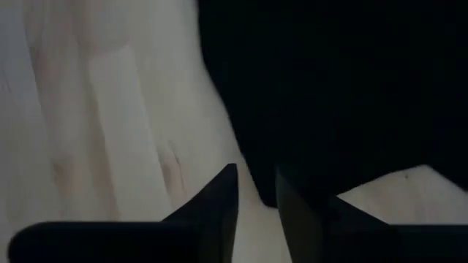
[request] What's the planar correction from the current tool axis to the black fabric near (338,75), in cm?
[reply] right 7.0 cm, up 3.3 cm
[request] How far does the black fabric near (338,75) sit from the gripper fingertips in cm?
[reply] 12.0 cm
